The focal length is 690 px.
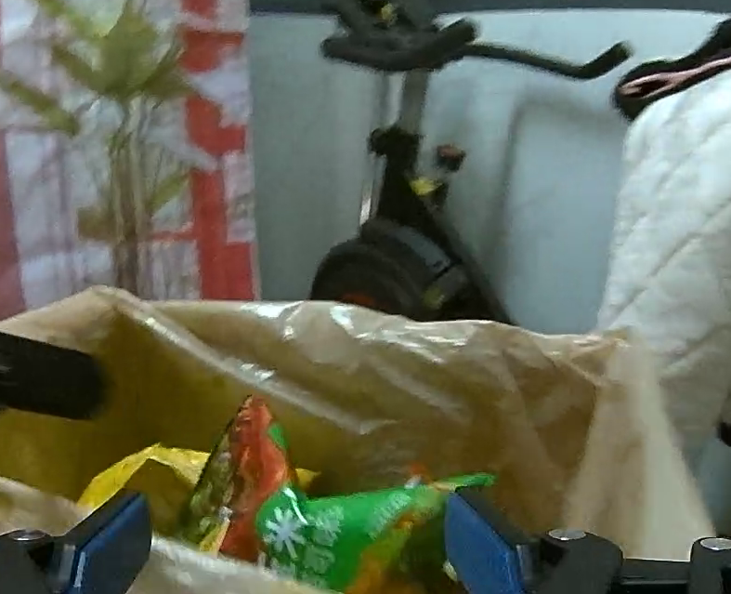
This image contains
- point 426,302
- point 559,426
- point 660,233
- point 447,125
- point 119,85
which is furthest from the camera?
point 447,125

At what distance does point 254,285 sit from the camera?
1181mm

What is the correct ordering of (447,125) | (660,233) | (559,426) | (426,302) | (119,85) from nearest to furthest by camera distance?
1. (559,426)
2. (660,233)
3. (119,85)
4. (426,302)
5. (447,125)

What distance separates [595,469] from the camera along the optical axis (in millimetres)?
306

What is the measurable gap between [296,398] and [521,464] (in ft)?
0.39

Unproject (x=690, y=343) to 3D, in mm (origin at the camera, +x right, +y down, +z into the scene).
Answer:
(327, 42, 647)

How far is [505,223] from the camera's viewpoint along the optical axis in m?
1.51

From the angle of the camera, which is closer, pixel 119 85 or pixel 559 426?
pixel 559 426

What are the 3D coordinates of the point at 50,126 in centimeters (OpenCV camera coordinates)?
(-44.5, -24.9, 90.7)

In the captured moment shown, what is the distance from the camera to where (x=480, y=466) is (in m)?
0.34

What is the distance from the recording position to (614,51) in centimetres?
111.9

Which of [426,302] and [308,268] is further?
[308,268]

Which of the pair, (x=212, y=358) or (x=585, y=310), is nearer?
(x=212, y=358)

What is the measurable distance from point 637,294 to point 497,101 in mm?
870

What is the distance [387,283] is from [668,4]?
0.76 meters

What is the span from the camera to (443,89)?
1.58 metres

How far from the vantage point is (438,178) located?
1.24 meters

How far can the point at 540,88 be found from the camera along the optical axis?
135.7 cm

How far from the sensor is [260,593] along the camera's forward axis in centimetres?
14.6

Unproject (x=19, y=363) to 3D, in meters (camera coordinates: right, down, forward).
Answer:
(-0.086, 0.016, 0.159)

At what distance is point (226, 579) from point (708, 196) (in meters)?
0.62

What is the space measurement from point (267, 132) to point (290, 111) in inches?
3.05

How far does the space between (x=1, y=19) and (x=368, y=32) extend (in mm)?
607
